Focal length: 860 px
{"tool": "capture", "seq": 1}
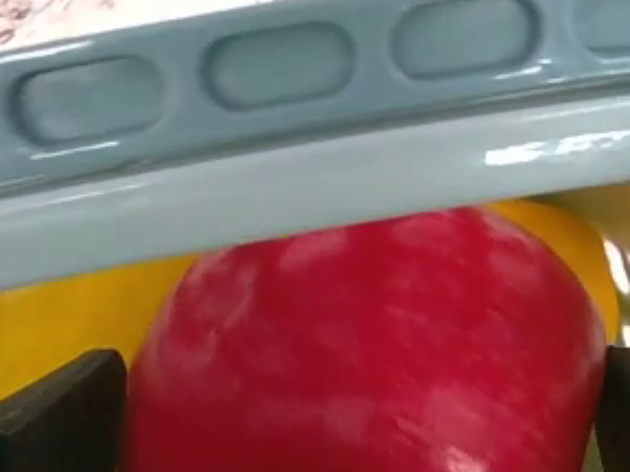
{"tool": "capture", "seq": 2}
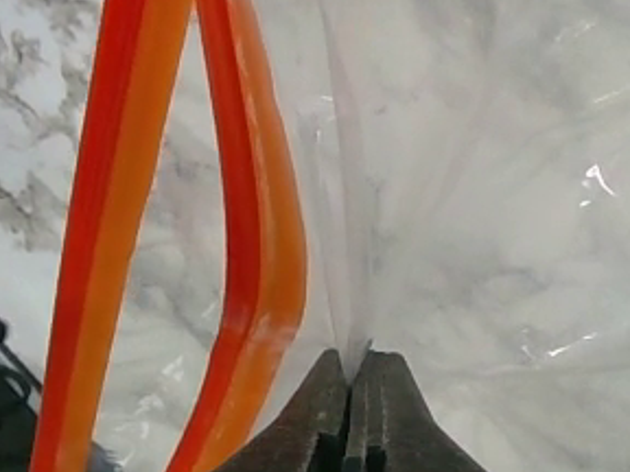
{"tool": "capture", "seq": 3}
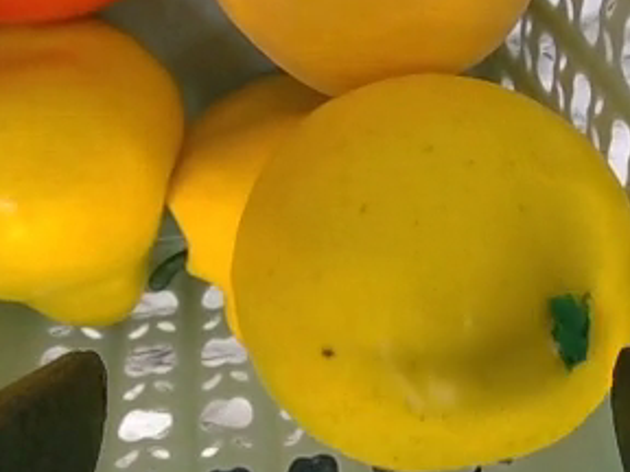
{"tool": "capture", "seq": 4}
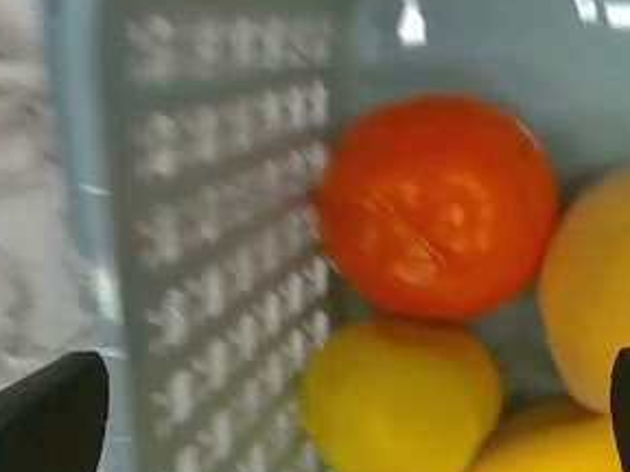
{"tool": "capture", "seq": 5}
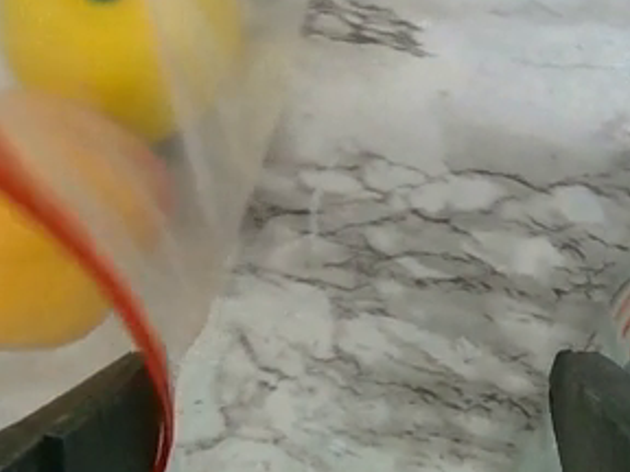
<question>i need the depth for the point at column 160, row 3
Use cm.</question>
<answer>27.9</answer>
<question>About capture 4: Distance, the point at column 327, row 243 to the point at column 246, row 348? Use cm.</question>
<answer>5.7</answer>
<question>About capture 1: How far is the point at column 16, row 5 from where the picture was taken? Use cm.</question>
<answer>23.4</answer>
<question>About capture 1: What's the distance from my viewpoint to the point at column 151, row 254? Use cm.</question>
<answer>6.9</answer>
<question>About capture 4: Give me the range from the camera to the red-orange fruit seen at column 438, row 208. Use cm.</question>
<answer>28.3</answer>
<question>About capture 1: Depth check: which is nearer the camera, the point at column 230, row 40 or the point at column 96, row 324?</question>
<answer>point at column 230, row 40</answer>
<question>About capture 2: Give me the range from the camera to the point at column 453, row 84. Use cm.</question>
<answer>41.3</answer>
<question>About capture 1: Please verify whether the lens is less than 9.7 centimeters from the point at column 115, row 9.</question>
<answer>no</answer>
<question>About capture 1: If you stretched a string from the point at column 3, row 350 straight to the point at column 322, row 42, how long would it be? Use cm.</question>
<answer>12.7</answer>
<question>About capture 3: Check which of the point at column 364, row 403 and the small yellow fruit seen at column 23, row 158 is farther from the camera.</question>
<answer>small yellow fruit seen at column 23, row 158</answer>
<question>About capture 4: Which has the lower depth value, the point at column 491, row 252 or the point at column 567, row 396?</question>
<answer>point at column 491, row 252</answer>
